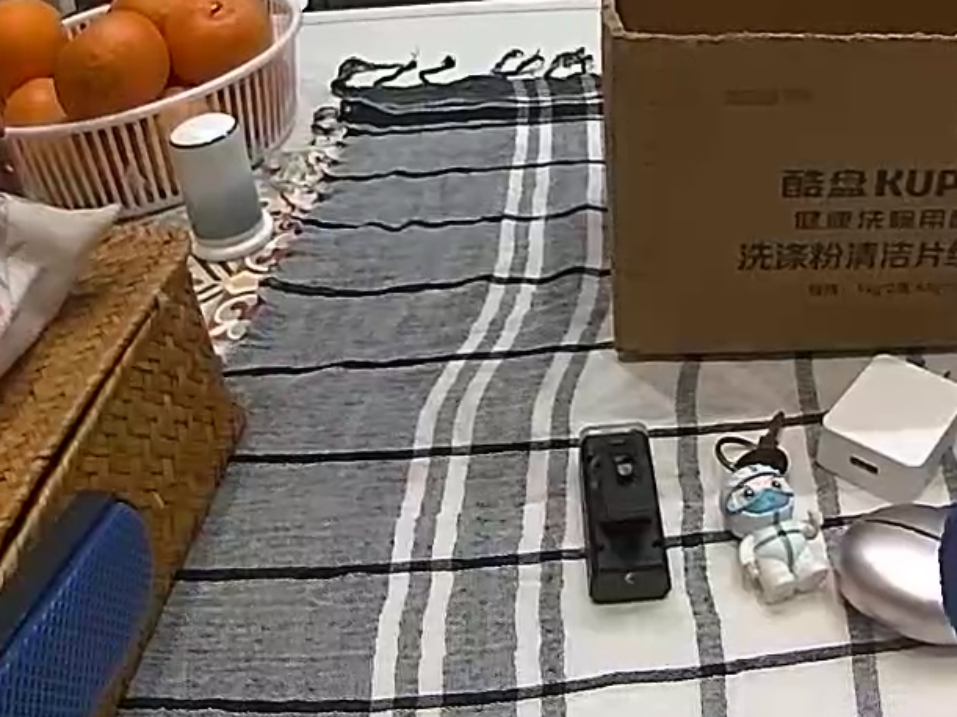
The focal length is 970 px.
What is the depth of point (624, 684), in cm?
28.3
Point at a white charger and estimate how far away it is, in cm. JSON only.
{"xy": [882, 435], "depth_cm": 33.9}
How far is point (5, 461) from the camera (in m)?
0.253
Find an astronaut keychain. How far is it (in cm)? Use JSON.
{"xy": [777, 528], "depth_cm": 31.2}
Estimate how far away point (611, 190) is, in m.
0.372
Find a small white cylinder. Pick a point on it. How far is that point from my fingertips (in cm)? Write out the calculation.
Where the fingertips would meet: at (543, 476), depth ≈ 13.1 cm
Small white cylinder: at (212, 168), depth ≈ 49.2 cm
Ahead = object depth - fingertip depth = 49.2 - 13.1 = 36.1 cm
Right of the fingertips ≈ -17.7 cm
Down from the fingertips ≈ -6.5 cm
Total distance = √(ahead² + right² + down²) = √(36.1² + (-17.7)² + (-6.5)²) = 40.7 cm
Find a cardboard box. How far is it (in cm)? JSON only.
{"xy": [855, 140], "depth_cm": 34.8}
